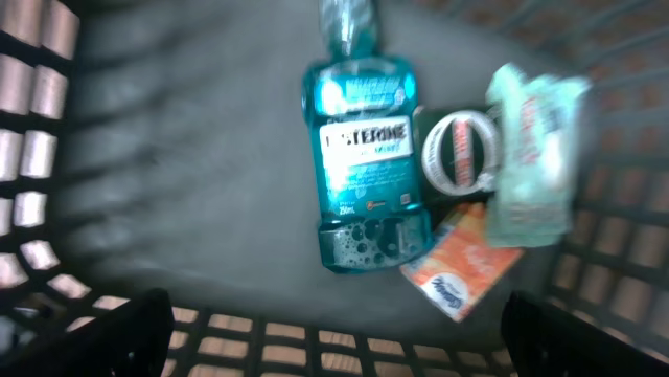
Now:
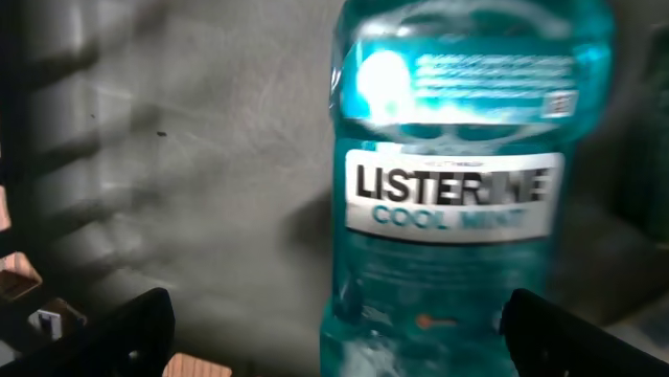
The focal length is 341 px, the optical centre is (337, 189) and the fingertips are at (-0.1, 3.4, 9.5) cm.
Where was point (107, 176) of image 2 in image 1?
[110, 191]
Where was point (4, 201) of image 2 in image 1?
[44, 204]
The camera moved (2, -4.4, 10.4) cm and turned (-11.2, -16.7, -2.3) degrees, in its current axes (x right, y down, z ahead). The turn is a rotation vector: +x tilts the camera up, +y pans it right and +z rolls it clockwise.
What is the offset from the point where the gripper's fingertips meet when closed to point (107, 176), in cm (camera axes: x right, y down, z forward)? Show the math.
Match in image 1: (110, 191)
Lens distortion: small
Without the rotation = (110, 191) rotated by (11.2, 16.7, 2.3) degrees = (232, 121)
Disparity in x = 232 − 107 = 125 px
Pixels from centre = 232 − 337 = -105 px
Depth = (focal length × move right − pixels from centre × move ahead) ÷ disparity = (341 × 2 − (-105) × 10.4) ÷ 125 = (682 − (-1092)) ÷ 125 = 1774 ÷ 125 = 14.2 cm
Right of the camera = (x − centre x) × depth ÷ focal length = (107 − 337) × 14.2 ÷ 341 = -9.6 cm
Down from the camera = (y − centre y) × depth ÷ focal length = (176 − 189) × 14.2 ÷ 341 = -0.5 cm
From the fingertips = (right, down, depth) − fingertips = (-9.6, -0.5, 14.2) − (-0.1, 3.4, 9.5) = (-9.5, -3.9, 4.7) cm
Would the fingertips close on that exact spot? no
